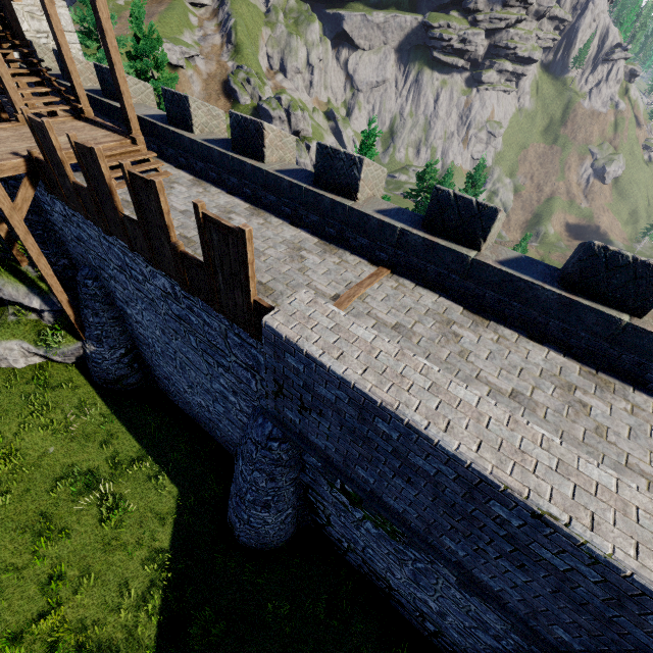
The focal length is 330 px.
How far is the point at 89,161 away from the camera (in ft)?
21.4

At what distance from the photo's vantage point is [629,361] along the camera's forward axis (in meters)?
5.77

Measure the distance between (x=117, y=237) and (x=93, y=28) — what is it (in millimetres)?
30563

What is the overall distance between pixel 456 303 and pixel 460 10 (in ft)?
292

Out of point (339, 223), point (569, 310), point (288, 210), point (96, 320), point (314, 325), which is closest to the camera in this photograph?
point (314, 325)

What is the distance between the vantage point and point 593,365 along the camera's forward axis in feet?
20.1

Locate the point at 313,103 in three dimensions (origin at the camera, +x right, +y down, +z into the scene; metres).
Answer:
(-2.60, -45.45, 66.56)

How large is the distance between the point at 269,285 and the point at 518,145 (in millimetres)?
94270

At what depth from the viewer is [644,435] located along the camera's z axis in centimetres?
512

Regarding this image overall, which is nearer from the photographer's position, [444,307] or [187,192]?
[444,307]

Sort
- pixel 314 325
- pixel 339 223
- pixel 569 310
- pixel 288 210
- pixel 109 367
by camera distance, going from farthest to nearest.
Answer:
pixel 109 367 → pixel 288 210 → pixel 339 223 → pixel 569 310 → pixel 314 325

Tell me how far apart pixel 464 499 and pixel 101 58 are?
3748cm

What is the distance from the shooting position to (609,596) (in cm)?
321

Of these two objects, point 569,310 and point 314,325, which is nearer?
point 314,325

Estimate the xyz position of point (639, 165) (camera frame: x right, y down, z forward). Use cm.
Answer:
(7375, -3790, 7700)

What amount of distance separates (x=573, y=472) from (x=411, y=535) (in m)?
2.72

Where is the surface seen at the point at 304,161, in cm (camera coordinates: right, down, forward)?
(-322, -2419, 4794)

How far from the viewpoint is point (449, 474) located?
381cm

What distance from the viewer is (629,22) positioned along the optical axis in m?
77.6

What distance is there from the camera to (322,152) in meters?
7.53

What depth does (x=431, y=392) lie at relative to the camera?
13.3 ft

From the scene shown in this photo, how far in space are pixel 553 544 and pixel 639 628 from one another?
1.04 meters

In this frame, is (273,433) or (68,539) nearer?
(273,433)
